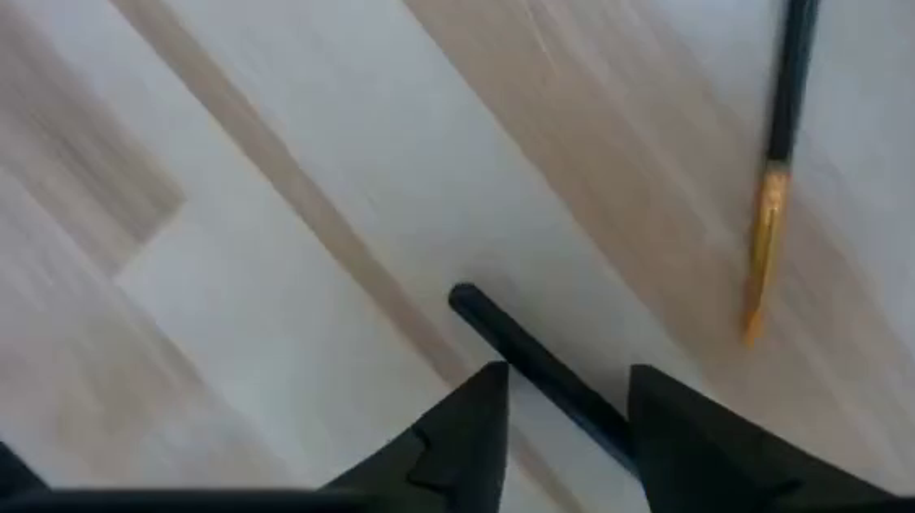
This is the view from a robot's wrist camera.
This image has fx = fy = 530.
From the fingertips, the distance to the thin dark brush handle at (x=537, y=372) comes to 0.8cm.
